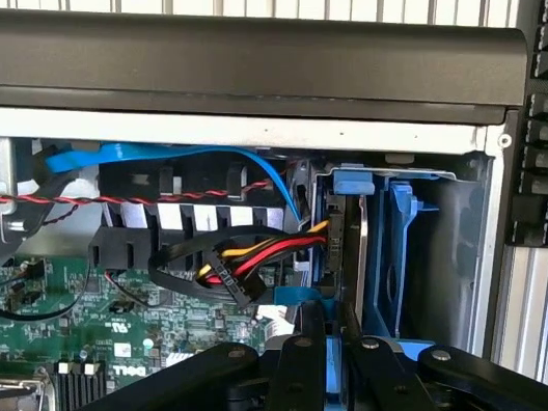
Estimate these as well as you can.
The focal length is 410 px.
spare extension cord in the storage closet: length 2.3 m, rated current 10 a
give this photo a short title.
gripper inside an open computer

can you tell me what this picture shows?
a black gripper is at the bottom edge of a view into an open computer case, with cables, a green circuit board and blue plastic parts.

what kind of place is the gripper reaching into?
it's reaching into an open computer case with a green circuit board inside.

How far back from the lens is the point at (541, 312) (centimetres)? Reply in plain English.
It's roughly 33.9 centimeters from the lens.

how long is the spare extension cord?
2.3 m

